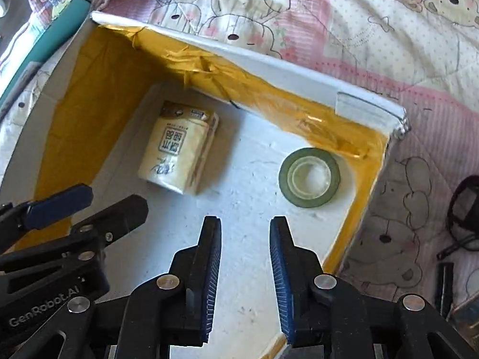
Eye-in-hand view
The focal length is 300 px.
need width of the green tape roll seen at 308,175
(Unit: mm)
49 millimetres
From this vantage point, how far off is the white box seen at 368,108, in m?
0.121 metres
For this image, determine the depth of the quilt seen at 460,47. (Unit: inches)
8.5 inches
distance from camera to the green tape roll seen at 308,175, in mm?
227 millimetres
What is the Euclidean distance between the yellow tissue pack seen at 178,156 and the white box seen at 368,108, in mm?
163 millimetres
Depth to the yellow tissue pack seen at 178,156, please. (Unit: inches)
9.5 inches
